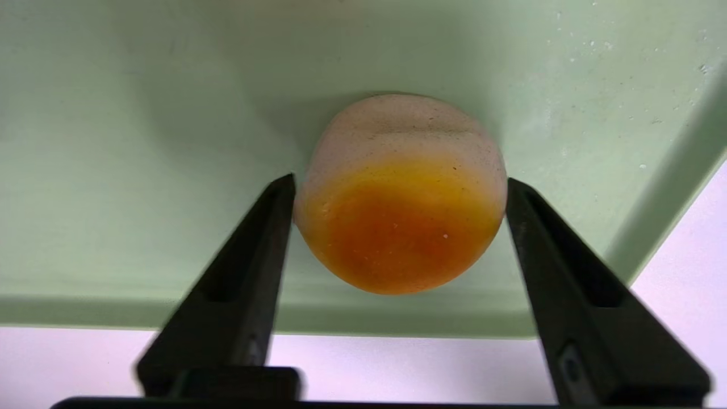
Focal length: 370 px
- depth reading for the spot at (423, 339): 19.7 cm.
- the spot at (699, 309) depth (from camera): 18.3 cm.
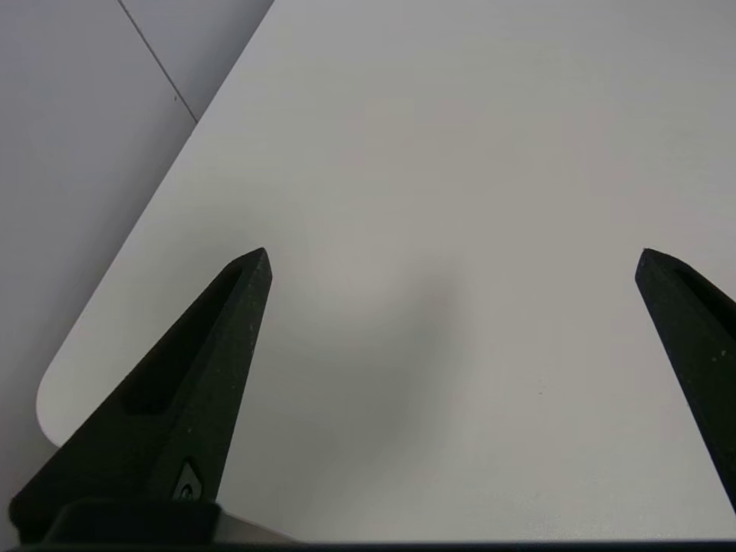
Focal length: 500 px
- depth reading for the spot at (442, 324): 23.5 cm.
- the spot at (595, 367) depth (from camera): 21.8 cm.
